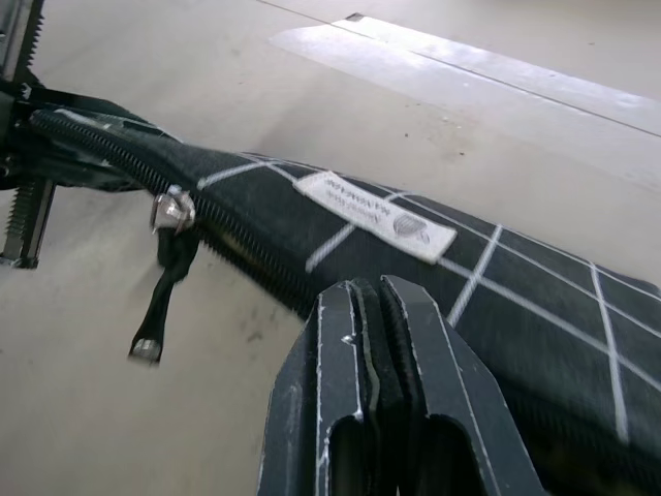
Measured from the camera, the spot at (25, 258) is 176 mm away.
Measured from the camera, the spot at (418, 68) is 245 mm away.
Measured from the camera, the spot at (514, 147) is 205 mm away.
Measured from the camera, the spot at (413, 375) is 62 mm away.
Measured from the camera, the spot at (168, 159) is 130 mm away.
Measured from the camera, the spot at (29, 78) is 156 mm away.
